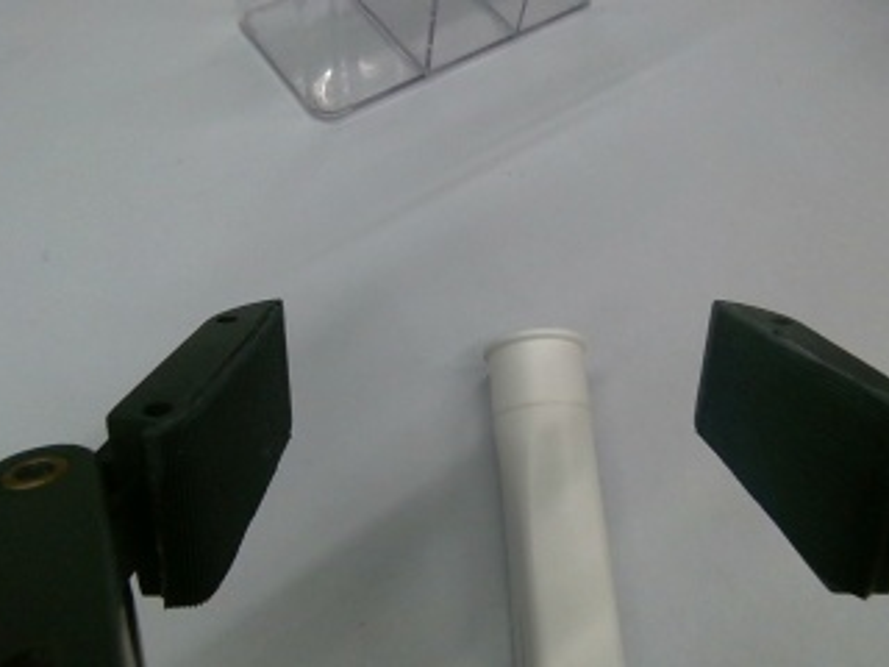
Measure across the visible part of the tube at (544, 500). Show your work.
Physical span ≈ 2.4 cm
Edge pixels: (501, 504), (601, 495)
Span in the image = √((601 − 501)² + (504 − 495)²) = 100 px
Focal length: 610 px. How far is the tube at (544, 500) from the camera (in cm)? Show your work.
Depth = focal length × physical span ÷ span in the image = 610 × 2.4 ÷ 100 = 14.6 cm
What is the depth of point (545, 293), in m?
0.18
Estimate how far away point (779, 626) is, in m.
0.15
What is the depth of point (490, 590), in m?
0.14
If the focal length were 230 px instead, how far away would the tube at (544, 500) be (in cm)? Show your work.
Depth = focal length × physical span ÷ span in the image = 230 × 2.4 ÷ 100 = 5.5 cm
